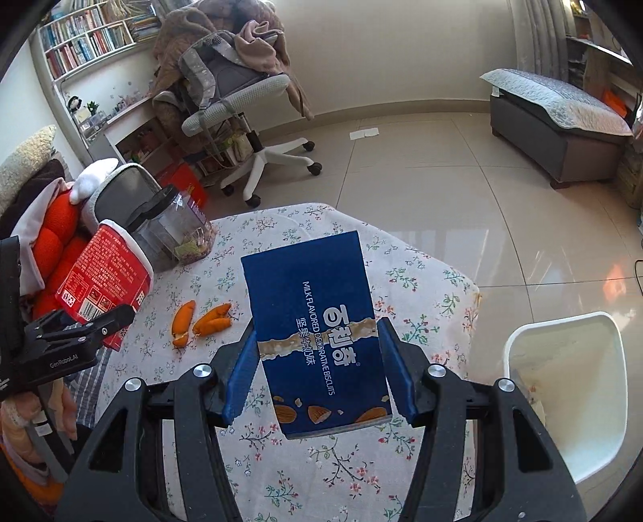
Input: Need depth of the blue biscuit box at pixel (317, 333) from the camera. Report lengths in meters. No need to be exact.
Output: 0.10 meters
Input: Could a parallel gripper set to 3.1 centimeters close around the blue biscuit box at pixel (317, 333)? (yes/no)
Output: no
